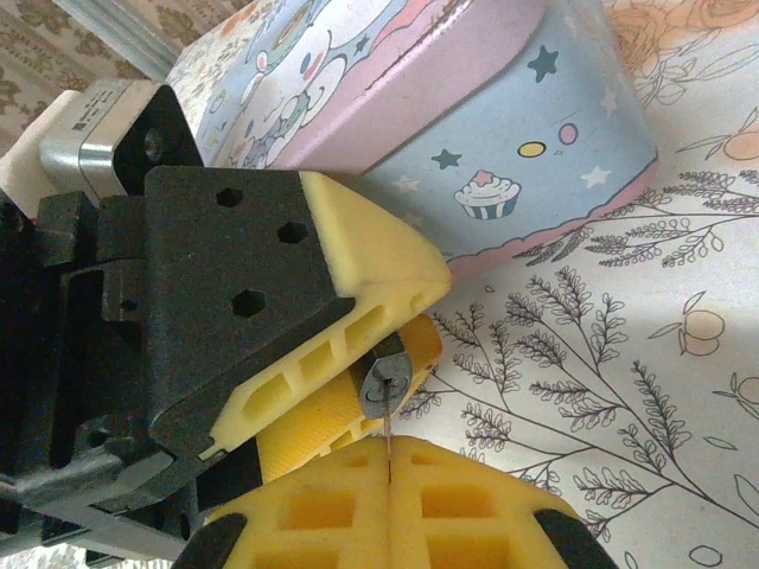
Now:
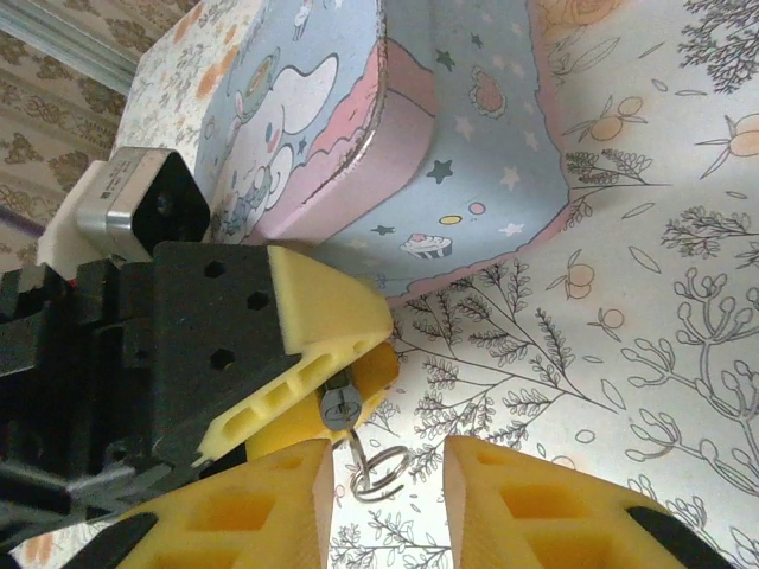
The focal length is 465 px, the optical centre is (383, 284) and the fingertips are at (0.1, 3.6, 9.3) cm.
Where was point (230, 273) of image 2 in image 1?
[251, 201]
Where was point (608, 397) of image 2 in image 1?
[746, 503]
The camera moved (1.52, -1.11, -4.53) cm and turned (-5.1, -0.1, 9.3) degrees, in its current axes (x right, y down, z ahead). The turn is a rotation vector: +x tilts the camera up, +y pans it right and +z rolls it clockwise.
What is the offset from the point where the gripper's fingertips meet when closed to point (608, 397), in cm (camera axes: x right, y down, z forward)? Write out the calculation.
In image 1: (746, 503)
Lens distortion: small
With the camera's turn undone = (746, 503) rotated by (5.1, 0.1, -9.3) degrees = (762, 396)
Shift in x = 762 - 608 = 154 px
Pixels from centre = 762 - 383 = 379 px
Depth = (focal length · move right - pixels from centre · move ahead) / shift = (465 · 1.52 - 379 · (-4.53)) / 154 = (706.8 - (-1716.87)) / 154 = 2423.67 / 154 = 15.7 cm
Right of the camera ≈ 7.8 cm
Down from the camera ≈ 3.9 cm
From the fingertips = (right, down, depth) - fingertips = (7.8, 3.9, 15.7) - (0.1, 3.6, 9.3) = (7.7, 0.3, 6.4) cm
Would closing now pinch that exact spot? no
